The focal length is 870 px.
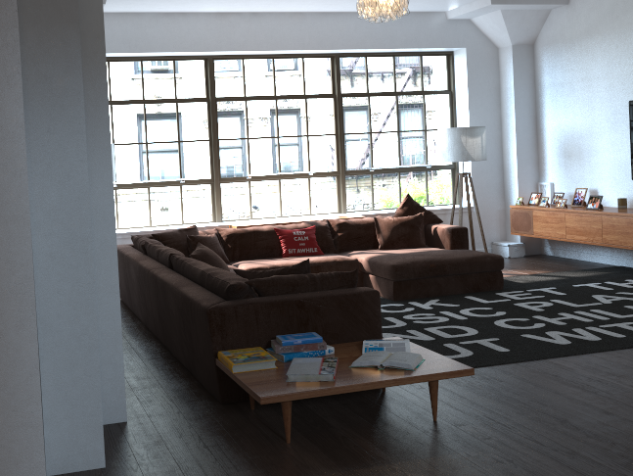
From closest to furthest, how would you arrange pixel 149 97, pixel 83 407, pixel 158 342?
pixel 83 407
pixel 158 342
pixel 149 97

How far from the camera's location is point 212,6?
908cm

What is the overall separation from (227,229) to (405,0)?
298cm

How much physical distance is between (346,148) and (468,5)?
2172 mm

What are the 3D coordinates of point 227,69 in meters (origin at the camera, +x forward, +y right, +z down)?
(9.96, -1.03, -1.96)

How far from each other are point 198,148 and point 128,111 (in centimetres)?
90

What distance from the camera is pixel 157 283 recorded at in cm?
618

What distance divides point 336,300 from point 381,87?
6.07 meters

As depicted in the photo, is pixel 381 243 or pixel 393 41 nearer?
pixel 381 243

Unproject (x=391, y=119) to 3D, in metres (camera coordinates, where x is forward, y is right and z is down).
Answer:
(10.70, 0.93, -1.47)

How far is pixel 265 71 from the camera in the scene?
33.2 feet

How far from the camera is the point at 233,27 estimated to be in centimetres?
956

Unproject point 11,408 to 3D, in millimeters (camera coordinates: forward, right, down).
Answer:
(2543, -901, 504)

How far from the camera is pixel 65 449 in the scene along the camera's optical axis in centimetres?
387

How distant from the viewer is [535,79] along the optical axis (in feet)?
34.8

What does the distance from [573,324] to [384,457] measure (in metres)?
3.10

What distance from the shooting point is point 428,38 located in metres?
10.4

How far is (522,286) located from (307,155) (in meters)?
3.18

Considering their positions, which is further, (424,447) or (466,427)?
(466,427)

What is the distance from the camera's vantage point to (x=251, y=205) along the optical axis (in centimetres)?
1019

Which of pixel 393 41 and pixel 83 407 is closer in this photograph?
pixel 83 407

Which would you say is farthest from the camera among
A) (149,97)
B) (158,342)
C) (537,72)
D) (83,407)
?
(537,72)

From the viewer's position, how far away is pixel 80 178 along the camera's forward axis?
12.5 feet
